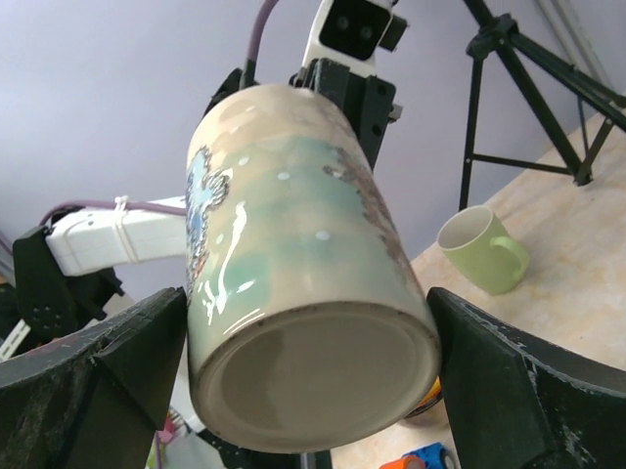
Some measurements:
The pale green mug at (482,249) lies at roughly 51 cm from the camera.
Point (553,254) lies at roughly 55 cm from the camera.
Point (446,393) lies at roughly 13 cm from the camera.
